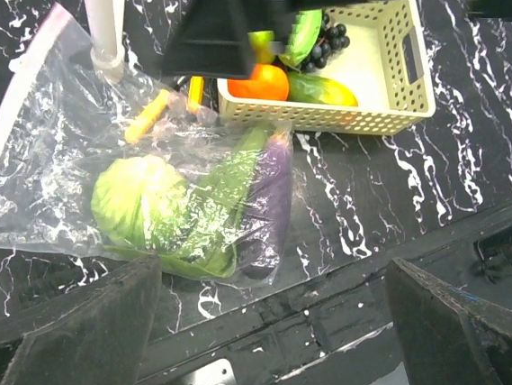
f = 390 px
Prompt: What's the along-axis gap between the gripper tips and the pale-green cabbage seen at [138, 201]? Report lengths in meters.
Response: 0.179 meters along the approach axis.

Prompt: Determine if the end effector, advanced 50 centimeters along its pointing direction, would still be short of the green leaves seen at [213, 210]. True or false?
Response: False.

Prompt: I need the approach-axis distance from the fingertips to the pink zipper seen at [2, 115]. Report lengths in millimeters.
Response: Roughly 244 millimeters.

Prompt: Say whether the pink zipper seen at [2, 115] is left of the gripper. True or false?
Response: True.

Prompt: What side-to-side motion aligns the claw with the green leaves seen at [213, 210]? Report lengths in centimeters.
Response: That's 6.7 centimeters left.

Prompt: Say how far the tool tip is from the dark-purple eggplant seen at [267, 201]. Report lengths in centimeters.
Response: I estimate 29.1 centimeters.

